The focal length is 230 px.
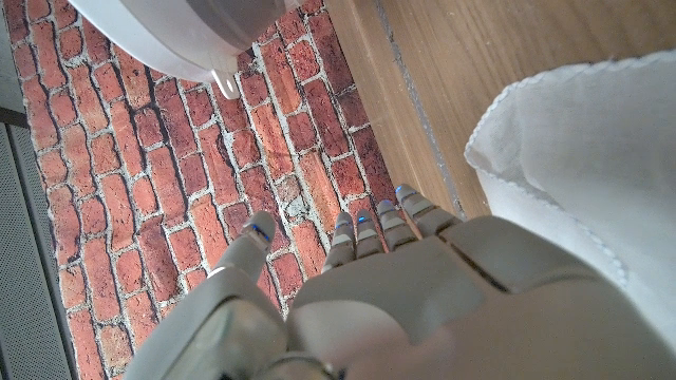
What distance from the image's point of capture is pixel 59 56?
2.016ft

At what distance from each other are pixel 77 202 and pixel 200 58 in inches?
27.14

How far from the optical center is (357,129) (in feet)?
1.81

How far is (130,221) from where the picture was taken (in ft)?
1.85

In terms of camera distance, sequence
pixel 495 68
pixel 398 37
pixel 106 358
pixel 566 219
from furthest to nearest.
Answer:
pixel 106 358 → pixel 398 37 → pixel 495 68 → pixel 566 219

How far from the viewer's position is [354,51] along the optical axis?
458mm

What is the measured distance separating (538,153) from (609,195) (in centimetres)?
3.7

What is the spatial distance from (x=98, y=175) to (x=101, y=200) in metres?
0.06

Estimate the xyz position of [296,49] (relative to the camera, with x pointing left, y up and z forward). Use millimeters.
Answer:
(90, 332, 577)

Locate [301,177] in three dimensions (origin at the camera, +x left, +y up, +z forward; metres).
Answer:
(0.073, 0.039, 0.548)

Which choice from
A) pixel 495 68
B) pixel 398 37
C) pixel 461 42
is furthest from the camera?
pixel 398 37

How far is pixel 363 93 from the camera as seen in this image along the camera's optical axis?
496 millimetres

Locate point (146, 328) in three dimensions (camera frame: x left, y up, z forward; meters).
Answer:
(0.418, -0.274, 0.527)

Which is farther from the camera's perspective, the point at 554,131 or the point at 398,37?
the point at 398,37

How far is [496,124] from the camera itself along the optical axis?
0.15m

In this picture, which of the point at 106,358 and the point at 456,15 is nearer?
the point at 456,15

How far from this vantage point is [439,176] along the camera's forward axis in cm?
27.8

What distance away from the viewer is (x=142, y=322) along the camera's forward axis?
20.86 inches

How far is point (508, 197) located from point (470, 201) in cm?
8.3

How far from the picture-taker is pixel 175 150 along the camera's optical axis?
573 mm

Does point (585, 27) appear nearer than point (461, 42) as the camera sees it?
Yes

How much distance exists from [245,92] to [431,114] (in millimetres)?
489
